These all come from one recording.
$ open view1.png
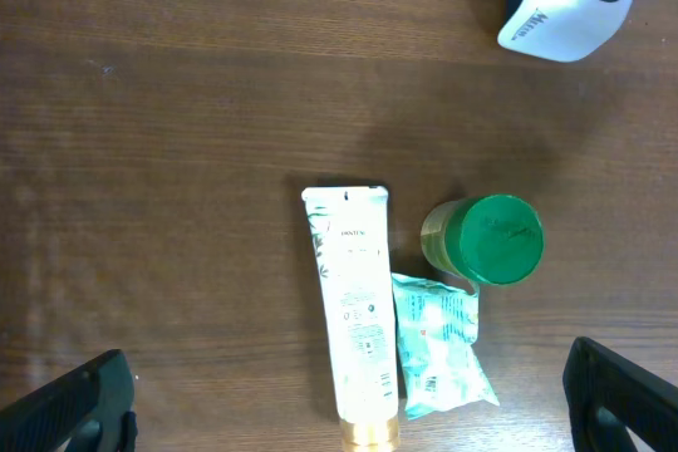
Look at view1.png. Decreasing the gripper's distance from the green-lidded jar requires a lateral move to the right.
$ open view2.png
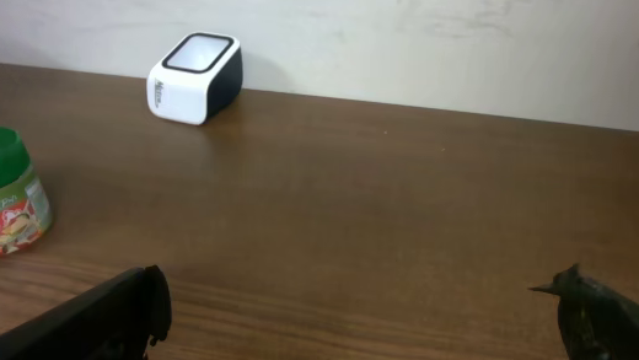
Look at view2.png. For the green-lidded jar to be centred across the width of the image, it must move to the right.
